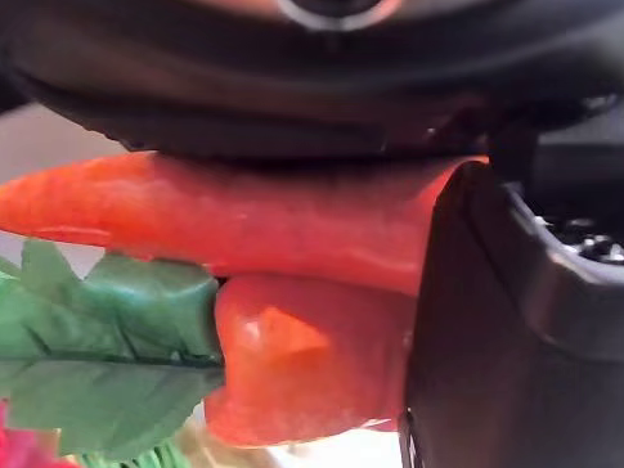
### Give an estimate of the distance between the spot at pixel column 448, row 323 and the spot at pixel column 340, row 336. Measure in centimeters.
Somewhere around 2.5 cm.

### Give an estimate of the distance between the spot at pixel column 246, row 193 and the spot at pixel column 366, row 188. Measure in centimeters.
Somewhere around 2.4 cm.

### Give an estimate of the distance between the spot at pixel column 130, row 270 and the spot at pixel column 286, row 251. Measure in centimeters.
Somewhere around 3.6 cm.

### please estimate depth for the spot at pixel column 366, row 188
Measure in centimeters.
7.4 cm or so.

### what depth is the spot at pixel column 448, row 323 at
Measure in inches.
Its depth is about 2.5 in.

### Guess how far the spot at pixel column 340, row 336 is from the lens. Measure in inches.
Its depth is about 3.2 in.

